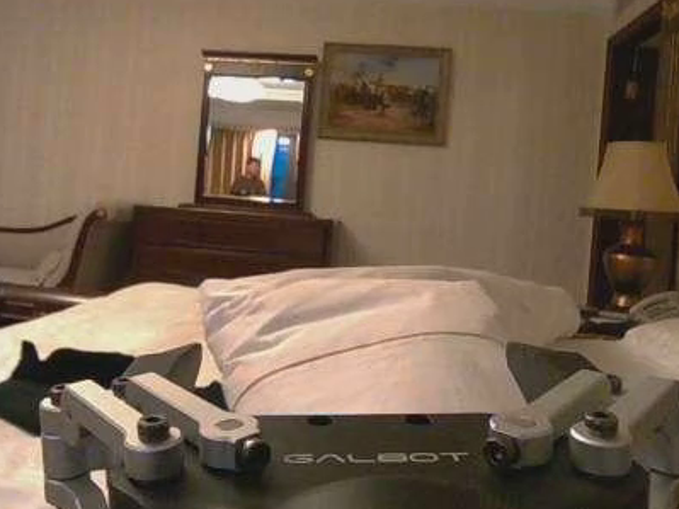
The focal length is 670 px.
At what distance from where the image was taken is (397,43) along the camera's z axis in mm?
4019

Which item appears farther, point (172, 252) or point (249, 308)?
point (172, 252)

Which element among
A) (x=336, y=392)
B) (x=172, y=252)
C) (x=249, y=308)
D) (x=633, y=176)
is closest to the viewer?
(x=336, y=392)

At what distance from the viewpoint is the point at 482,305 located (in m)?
0.88

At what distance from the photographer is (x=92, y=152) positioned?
13.630 ft

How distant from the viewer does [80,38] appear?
410.8 centimetres

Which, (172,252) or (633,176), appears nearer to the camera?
(633,176)

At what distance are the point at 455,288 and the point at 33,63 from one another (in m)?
4.05

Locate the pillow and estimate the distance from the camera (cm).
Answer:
[358, 336], 82.2 cm

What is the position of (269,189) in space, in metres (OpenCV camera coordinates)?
(-0.433, -0.400, 4.101)

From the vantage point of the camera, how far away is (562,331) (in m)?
1.88

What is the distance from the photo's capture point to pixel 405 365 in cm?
76.1

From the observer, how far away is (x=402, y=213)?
161.04 inches

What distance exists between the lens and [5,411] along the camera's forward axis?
36.37 inches

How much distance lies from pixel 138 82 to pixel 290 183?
1155 millimetres

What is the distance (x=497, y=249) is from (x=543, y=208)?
1.199 feet

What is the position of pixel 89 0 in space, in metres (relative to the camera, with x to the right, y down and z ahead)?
(-1.592, -1.609, 4.088)

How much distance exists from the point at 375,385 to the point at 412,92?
3.50 meters
